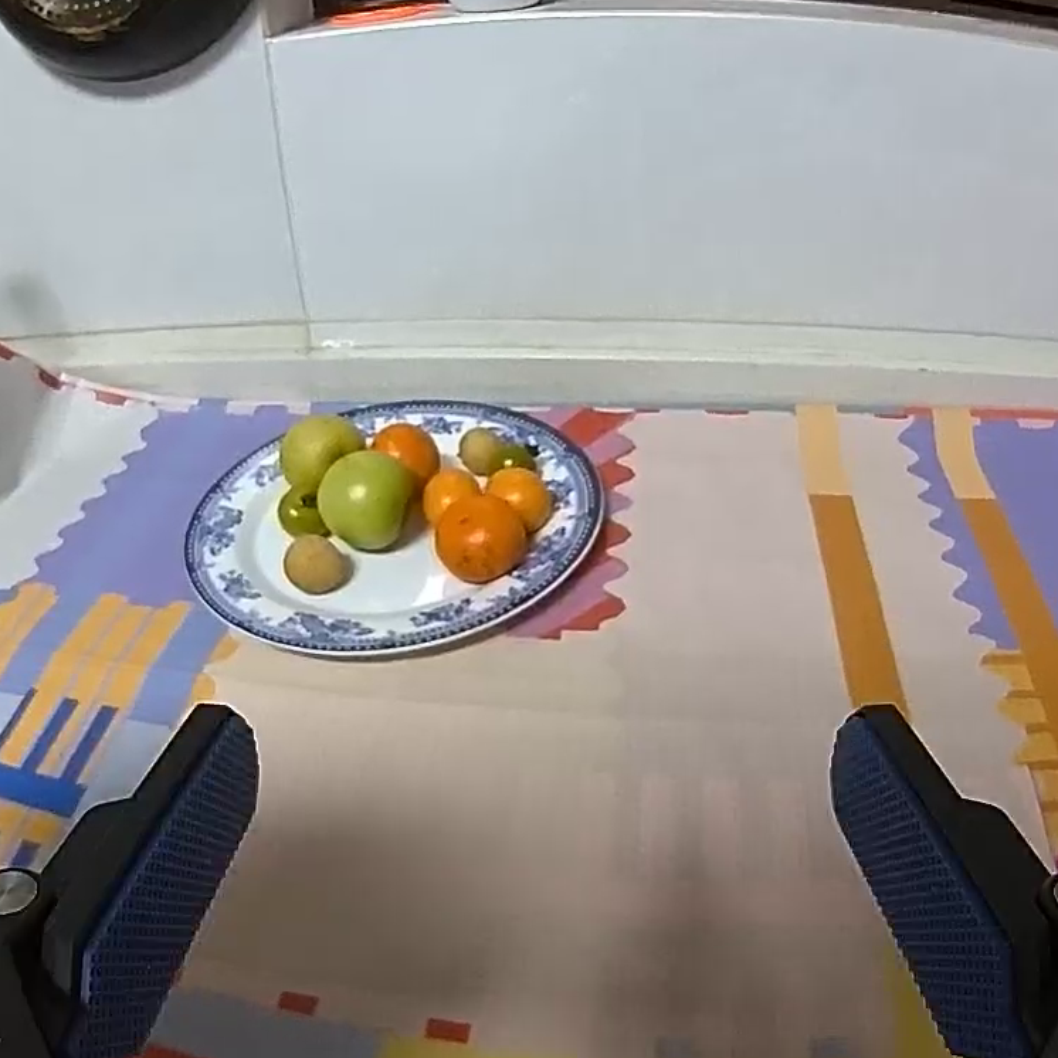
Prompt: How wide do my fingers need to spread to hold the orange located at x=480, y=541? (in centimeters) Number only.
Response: 4.0

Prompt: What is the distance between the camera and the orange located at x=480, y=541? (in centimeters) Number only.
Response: 39.4

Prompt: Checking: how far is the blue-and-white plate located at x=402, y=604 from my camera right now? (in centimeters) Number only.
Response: 39.9

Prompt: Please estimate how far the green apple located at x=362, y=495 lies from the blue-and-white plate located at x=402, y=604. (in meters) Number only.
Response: 0.057

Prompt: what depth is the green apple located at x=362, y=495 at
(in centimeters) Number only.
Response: 41.5

